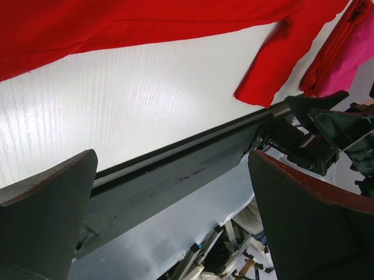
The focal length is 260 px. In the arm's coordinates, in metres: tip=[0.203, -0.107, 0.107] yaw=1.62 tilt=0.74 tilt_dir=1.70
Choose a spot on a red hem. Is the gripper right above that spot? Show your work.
Red hem: pixel (153, 31)
Going straight down, the gripper lands at: (88, 79)
Error right in the image: about 0.059 m
Error up in the image: about 0.020 m
Image right, in the arm's axes = (cos(yaw), sin(yaw)) = (cos(1.62), sin(1.62)) = (-0.049, 0.999)
Image up, in the arm's axes = (-sin(yaw), cos(yaw)) = (-0.999, -0.049)
Move = error right * image right + error up * image up = 0.059 * (-0.049, 0.999) + 0.020 * (-0.999, -0.049) = (-0.023, 0.058) m
Target = tip + move = (0.203, -0.107) + (-0.023, 0.058) = (0.180, -0.049) m
Distance to move = sqrt((-0.023)^2 + 0.058^2) = 0.062 m
Lined up (within 0.02 m)? 0.062 >= 0.02, so no
